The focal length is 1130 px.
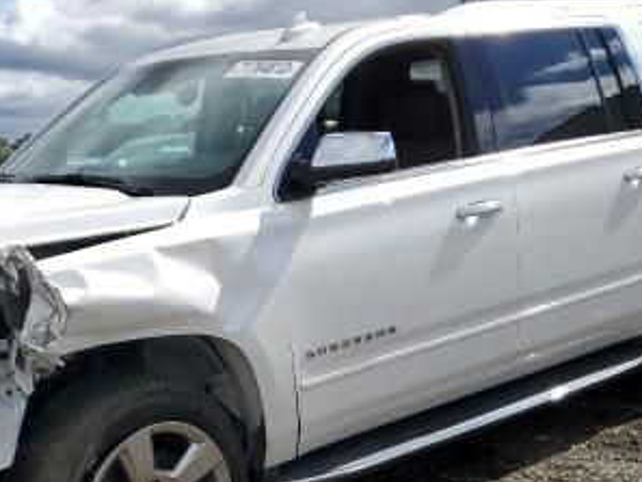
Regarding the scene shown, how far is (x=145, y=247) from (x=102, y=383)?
0.45 meters

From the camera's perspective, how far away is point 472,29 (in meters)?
4.79

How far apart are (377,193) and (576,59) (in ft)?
4.92

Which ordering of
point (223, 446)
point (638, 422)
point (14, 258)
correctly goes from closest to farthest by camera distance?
point (14, 258)
point (223, 446)
point (638, 422)

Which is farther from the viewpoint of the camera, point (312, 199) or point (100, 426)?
point (312, 199)

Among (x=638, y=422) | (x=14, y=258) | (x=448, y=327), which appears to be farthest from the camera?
(x=638, y=422)

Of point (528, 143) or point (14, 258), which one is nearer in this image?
point (14, 258)

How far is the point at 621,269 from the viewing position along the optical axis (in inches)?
204

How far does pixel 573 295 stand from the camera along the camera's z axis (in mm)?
4947

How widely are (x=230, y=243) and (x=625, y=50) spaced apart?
2589 millimetres

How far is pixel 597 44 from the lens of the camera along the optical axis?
534 cm

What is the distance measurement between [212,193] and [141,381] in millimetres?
704

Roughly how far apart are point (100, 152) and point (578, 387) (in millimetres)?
2303

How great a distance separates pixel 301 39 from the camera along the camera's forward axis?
4.50 metres

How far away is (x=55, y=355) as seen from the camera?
3.12 m

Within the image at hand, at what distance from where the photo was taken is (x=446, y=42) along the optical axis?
4684 mm

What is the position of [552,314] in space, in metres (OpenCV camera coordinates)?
(0.97, 0.32, 4.85)

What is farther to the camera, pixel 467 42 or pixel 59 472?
pixel 467 42

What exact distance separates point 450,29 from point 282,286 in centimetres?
149

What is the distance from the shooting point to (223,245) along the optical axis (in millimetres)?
3700

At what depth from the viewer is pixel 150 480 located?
351 centimetres

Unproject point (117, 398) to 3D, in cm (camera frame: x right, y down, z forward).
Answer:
(-62, 48, 339)

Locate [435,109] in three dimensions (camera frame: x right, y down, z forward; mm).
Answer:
(459, -529, 4688)
